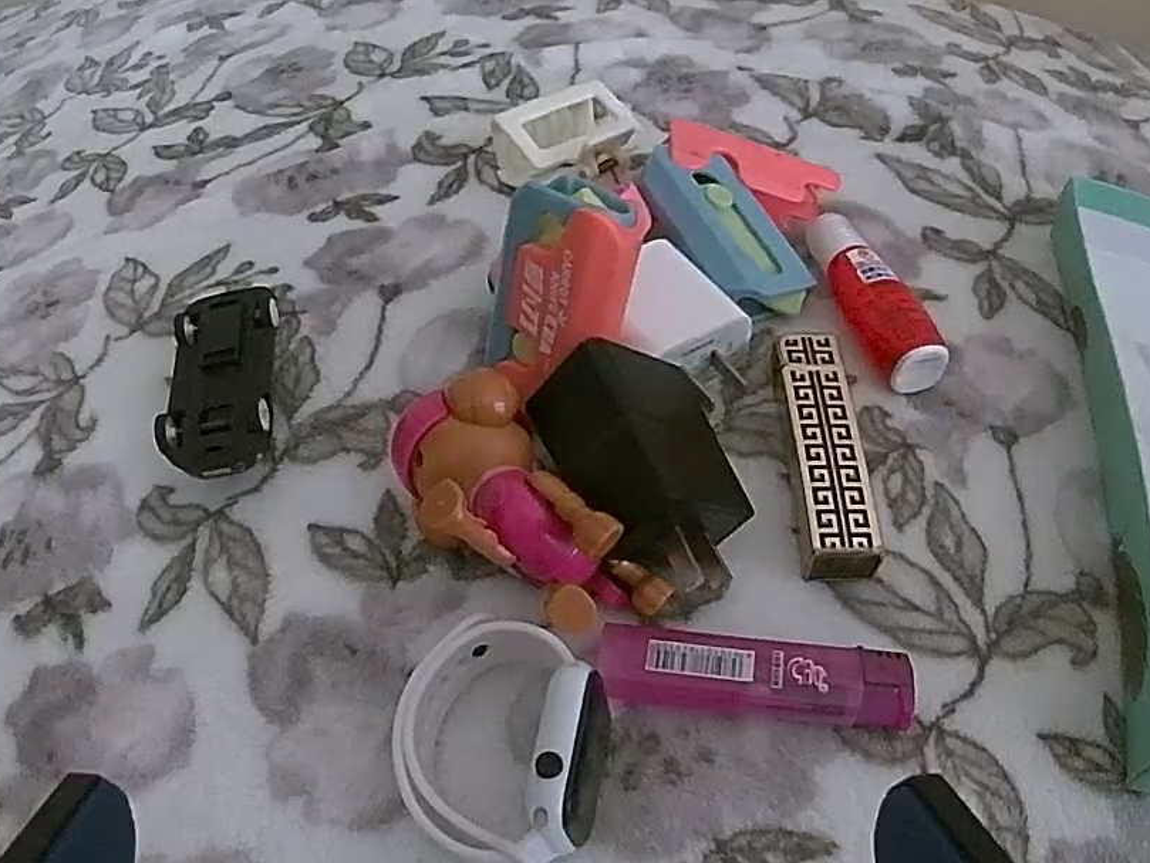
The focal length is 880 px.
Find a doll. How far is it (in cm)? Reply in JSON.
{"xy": [461, 444], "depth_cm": 22.0}
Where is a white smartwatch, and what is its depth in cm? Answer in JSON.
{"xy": [572, 732], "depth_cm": 17.7}
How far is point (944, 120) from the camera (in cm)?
32.6
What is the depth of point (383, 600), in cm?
23.7
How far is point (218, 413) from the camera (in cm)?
25.4
